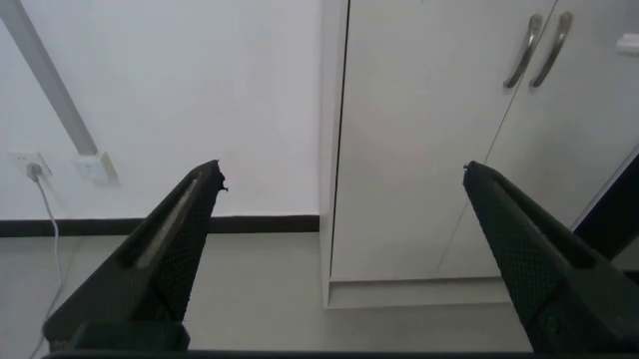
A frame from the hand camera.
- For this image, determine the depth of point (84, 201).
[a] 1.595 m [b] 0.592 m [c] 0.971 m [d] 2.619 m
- c
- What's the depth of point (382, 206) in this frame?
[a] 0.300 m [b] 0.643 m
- b
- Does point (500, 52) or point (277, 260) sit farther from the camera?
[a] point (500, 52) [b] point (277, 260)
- b
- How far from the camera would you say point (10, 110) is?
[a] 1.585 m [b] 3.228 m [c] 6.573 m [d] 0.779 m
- d
